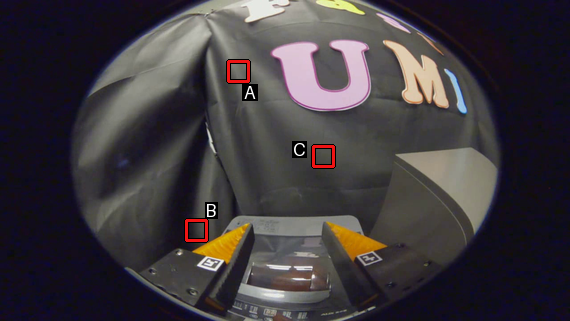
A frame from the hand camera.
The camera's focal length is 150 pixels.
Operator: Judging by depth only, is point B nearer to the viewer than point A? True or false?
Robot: False.
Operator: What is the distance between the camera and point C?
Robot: 31.1cm.
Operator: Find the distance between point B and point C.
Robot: 42.2cm.
